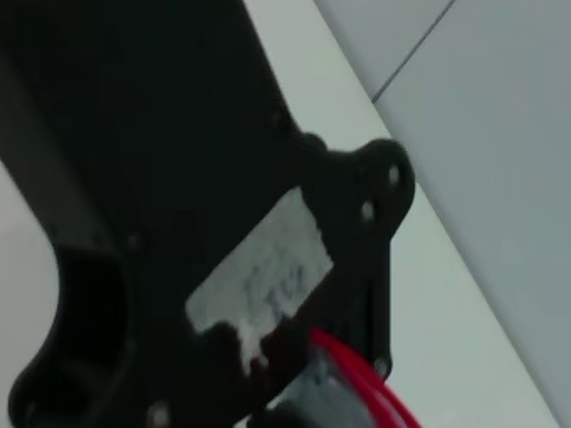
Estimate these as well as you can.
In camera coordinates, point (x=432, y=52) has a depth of 552 mm.
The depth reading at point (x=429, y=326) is 474 mm.
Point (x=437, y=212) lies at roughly 546 mm from the camera.
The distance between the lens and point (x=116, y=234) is 166 mm.
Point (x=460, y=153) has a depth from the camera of 531 mm.
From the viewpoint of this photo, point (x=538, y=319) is 485 mm away.
